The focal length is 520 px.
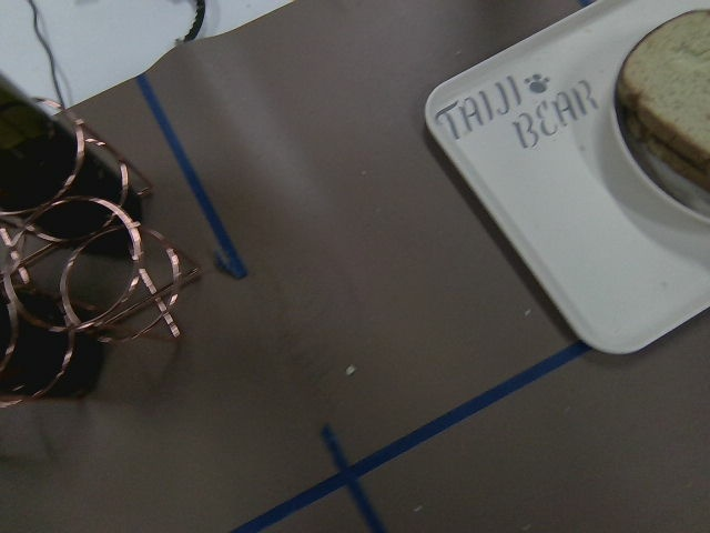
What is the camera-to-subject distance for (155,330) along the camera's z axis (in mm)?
414

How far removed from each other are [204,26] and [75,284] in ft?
0.860

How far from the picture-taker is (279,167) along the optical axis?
0.442 m

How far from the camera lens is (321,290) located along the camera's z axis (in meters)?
0.415

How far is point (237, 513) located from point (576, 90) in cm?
43.8

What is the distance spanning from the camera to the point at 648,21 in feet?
1.501

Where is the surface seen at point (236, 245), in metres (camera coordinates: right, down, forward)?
(-0.098, -0.020, 0.427)

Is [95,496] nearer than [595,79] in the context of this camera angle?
Yes

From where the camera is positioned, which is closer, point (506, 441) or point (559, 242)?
point (506, 441)

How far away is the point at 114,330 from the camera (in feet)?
1.360

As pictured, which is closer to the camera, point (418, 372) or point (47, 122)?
point (47, 122)

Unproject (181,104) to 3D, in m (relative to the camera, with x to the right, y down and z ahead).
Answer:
(-0.156, -0.147, 0.461)

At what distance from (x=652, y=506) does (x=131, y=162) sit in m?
0.491

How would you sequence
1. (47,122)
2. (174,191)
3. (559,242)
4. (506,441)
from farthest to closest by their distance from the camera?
(174,191)
(559,242)
(506,441)
(47,122)

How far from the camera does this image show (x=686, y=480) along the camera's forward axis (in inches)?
14.49

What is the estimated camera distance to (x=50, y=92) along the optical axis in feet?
1.554

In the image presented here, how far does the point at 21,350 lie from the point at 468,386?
31.1 cm

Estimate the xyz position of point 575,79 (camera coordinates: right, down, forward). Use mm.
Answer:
(190, -165, 447)

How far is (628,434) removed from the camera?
0.377 m

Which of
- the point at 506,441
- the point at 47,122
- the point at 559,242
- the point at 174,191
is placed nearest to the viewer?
the point at 47,122

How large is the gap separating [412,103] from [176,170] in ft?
0.695

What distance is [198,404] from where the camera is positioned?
1.308 feet

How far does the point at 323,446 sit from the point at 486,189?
0.794 feet
